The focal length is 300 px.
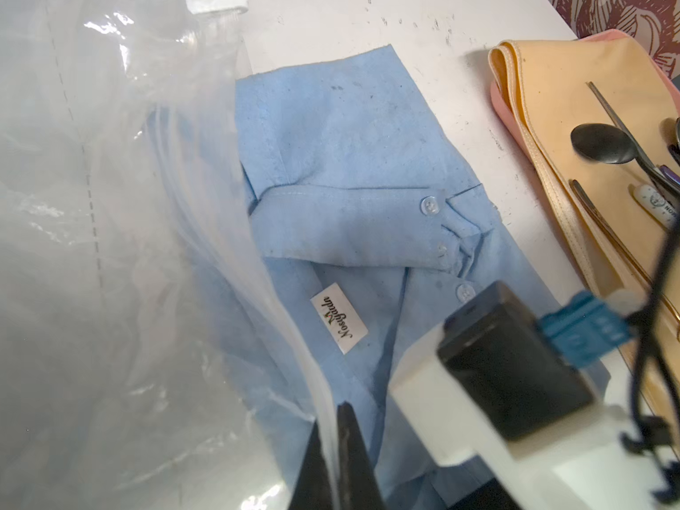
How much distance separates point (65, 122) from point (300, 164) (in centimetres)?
14.0

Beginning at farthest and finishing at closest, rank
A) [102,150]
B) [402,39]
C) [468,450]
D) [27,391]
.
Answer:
1. [402,39]
2. [102,150]
3. [27,391]
4. [468,450]

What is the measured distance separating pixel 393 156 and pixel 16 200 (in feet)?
0.69

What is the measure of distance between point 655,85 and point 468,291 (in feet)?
1.29

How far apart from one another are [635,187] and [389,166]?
27.2 cm

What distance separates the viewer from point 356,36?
259 millimetres

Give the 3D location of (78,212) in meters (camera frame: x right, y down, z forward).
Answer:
(-0.142, -0.022, 0.158)

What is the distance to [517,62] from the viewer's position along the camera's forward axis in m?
0.26

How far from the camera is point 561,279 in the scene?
24.5 centimetres

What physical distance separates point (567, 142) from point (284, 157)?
27.9 cm

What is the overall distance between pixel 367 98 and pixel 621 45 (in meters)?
0.37

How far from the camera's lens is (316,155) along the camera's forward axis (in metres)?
0.18

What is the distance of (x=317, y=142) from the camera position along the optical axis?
0.592 feet

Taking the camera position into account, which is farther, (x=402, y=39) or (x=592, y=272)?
(x=402, y=39)

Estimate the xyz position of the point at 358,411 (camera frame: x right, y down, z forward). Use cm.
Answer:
(0.9, 7.3, 15.3)

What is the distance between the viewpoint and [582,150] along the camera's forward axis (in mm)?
285

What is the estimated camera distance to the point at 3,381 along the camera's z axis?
0.437 feet

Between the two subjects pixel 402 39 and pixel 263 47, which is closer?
pixel 263 47

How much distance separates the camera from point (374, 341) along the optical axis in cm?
16.3

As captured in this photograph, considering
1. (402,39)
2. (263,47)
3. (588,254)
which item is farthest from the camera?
(402,39)

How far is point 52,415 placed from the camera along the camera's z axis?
135 mm

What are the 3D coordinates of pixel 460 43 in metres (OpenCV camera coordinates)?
(0.120, -0.199, 0.298)

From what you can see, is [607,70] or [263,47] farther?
[607,70]
